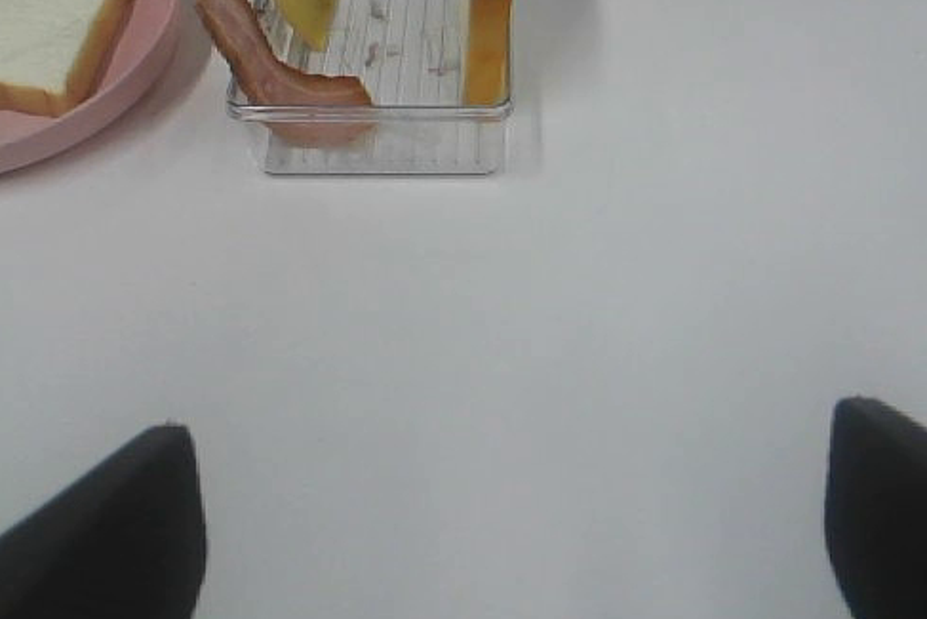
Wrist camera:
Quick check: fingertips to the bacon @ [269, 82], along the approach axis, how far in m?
About 0.348 meters.
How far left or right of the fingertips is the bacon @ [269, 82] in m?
0.103 meters left.
